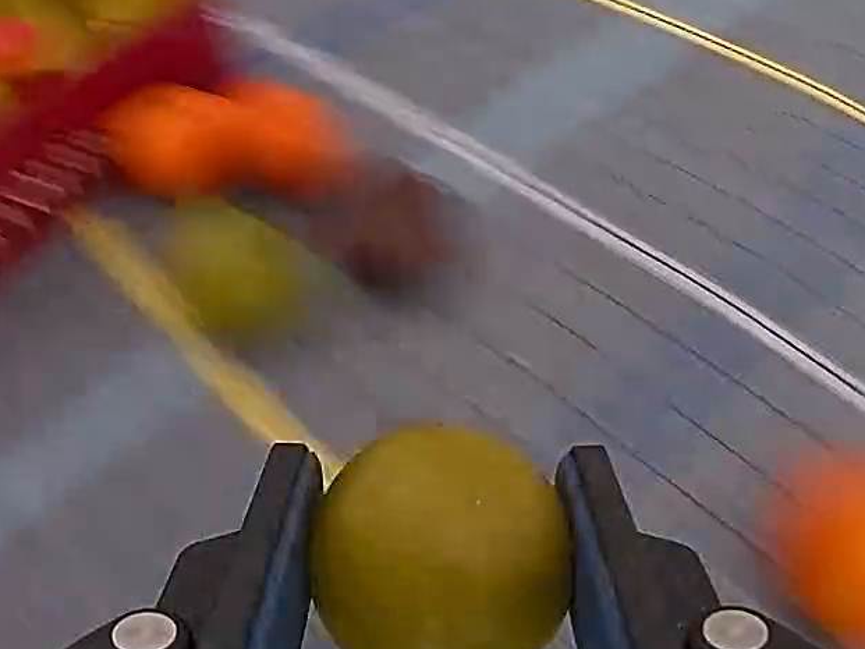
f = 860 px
**Question:** With a gradient filter shading the upper part of the frame, which of the yellow-green fruit at (439, 538) or the green fruit at (237, 275) receives heavier shading?
(A) the green fruit (B) the yellow-green fruit
**Answer:** A

**Question:** A crop window is centered on the yellow-green fruit at (439, 538). To re-center it on the green fruit at (237, 275), which way should it slide, right or left?
(A) left (B) right
**Answer:** A

**Question:** Judging sizes from this photo as if everything were the same distance away, would you overestimate or underestimate the size of the green fruit at (237, 275) relative to the yellow-green fruit at (439, 538)?
(A) underestimate (B) overestimate
**Answer:** A

**Question:** Stretching a string straight from the camera to each, which of the yellow-green fruit at (439, 538) or the green fruit at (237, 275) needs less string?
(A) the yellow-green fruit (B) the green fruit
**Answer:** A

**Question:** If this picture were rotated 180 degrees, would the yellow-green fruit at (439, 538) end up to the right or left of the green fruit at (237, 275)?
(A) left (B) right
**Answer:** A

